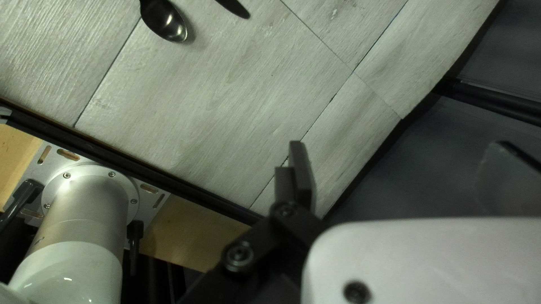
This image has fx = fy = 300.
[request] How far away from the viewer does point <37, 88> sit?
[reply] 0.378m
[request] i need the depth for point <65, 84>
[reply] 0.386m
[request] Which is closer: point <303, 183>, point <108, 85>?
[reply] point <303, 183>
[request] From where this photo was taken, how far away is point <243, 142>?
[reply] 0.500m
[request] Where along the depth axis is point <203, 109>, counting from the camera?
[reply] 0.456m
